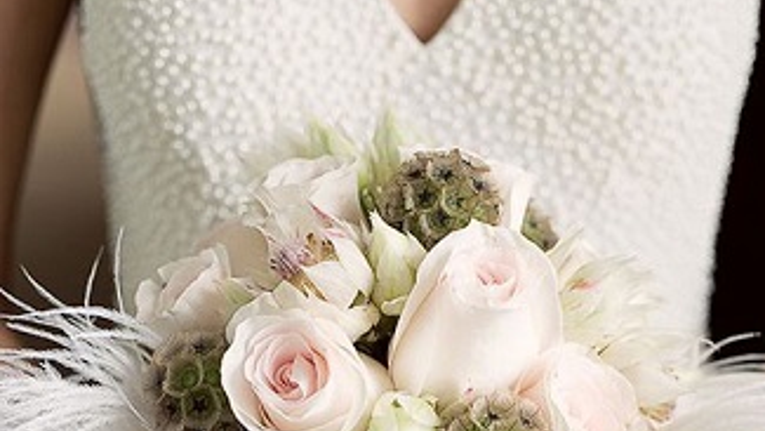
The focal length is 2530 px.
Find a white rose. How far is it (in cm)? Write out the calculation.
Location: (476, 314)
Endpoints: (410, 392), (533, 246)
Apparent size = √((533 - 410)² + (392 - 246)²) = 191 px
Physical size ≈ 6.2 cm
Distance = focal length × physical size / apparent size = 2530 × 6.2 / 191 = 82.1 cm
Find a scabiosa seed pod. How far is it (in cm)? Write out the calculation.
Location: (438, 196)
Endpoints: (377, 203), (495, 189)
Apparent size = √((495 - 377)² + (203 - 189)²) = 119 px
Physical size ≈ 4.0 cm
Distance = focal length × physical size / apparent size = 2530 × 4.0 / 119 = 85.0 cm
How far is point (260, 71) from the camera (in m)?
1.030
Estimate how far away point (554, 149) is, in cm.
105.2
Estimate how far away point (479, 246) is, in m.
0.825
